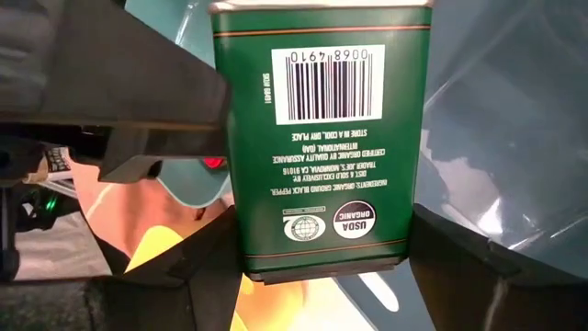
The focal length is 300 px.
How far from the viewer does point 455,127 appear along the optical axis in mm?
261

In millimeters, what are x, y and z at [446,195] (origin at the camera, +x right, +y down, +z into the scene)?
(138, 27, 273)

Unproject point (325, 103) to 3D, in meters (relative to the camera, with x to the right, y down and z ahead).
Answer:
(0.008, -0.017, 0.080)

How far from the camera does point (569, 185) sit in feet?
0.74

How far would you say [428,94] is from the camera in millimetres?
271

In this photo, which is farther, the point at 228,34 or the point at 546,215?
the point at 546,215

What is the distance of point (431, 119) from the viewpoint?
26.9cm

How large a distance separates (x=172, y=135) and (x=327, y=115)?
0.07m

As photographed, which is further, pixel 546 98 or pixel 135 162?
pixel 546 98

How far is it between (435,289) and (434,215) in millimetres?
23

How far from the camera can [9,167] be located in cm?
11.5

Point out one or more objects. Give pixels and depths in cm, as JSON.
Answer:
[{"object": "dark green spice tin", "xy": [322, 138], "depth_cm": 8.3}]

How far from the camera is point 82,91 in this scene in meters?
0.06

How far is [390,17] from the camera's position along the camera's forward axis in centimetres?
7.5

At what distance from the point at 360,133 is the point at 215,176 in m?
0.24

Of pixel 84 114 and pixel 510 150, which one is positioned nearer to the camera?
pixel 84 114

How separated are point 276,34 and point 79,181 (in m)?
0.49

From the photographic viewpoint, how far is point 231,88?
0.236ft
